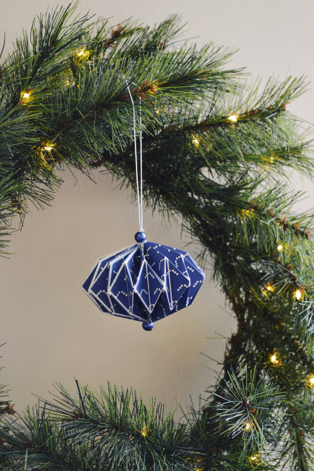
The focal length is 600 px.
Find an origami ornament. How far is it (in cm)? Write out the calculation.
Location: (144, 274)
Opposite edges: (127, 86), (144, 329)
Span in pixels = √((144 - 127)² + (329 - 86)²) = 244 px
True span ≈ 13.1 cm
Depth = focal length × true span / span in pixels = 600 × 13.1 / 244 = 32.2 cm
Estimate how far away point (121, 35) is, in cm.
39.9
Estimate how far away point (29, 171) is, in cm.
34.1
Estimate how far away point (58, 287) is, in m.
0.45
